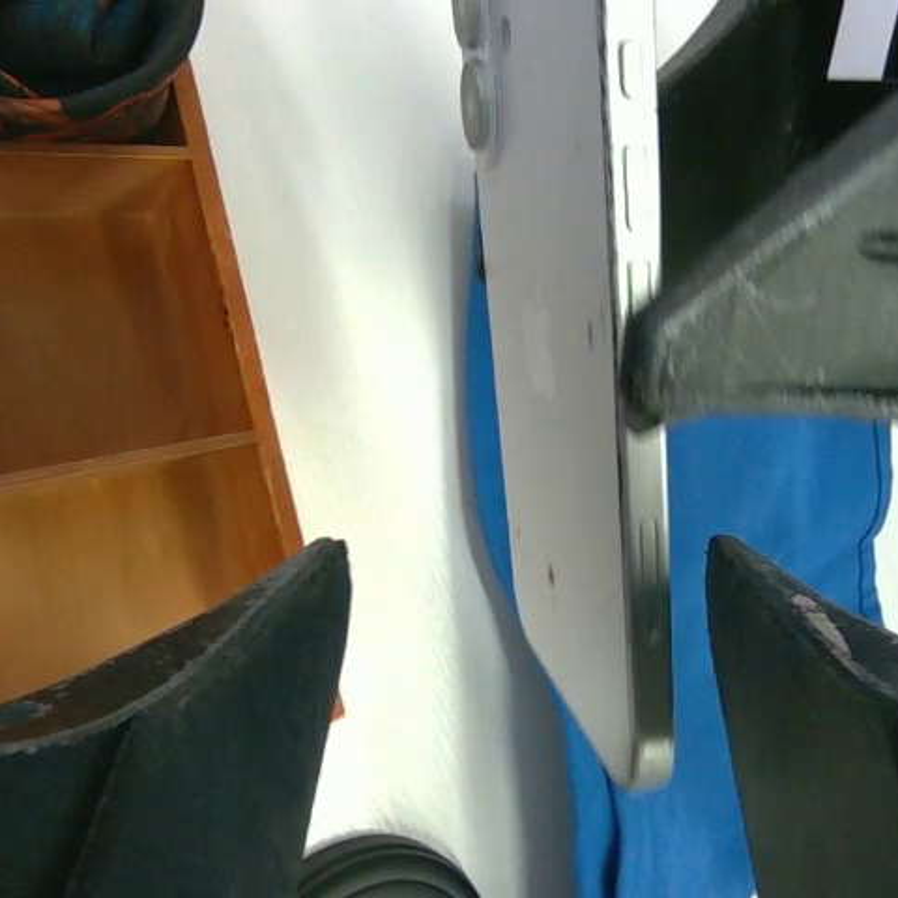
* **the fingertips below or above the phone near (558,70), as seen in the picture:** below
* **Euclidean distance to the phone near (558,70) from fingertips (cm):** 8.1
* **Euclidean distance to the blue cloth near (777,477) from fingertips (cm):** 29.5
